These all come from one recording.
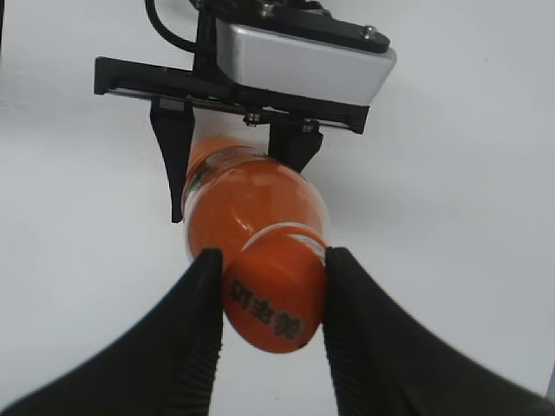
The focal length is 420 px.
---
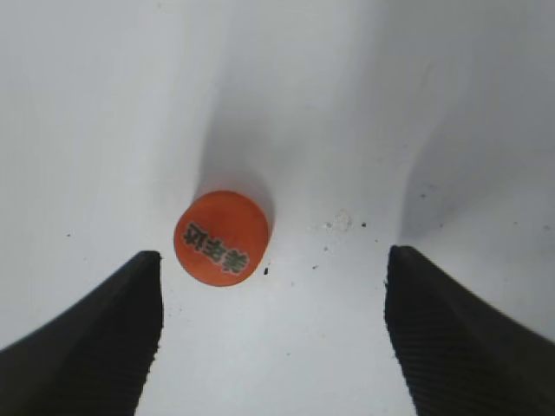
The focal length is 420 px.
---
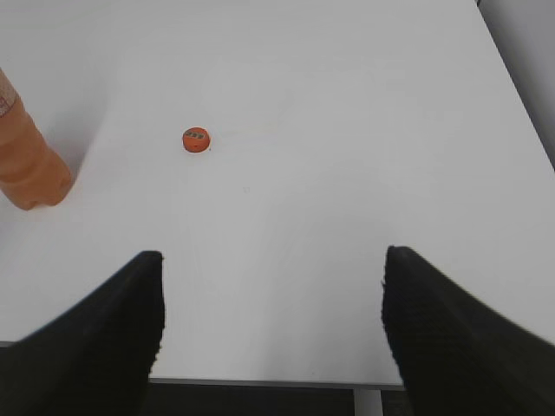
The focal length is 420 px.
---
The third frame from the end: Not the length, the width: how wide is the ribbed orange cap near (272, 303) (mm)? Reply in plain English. Roughly 26 mm.
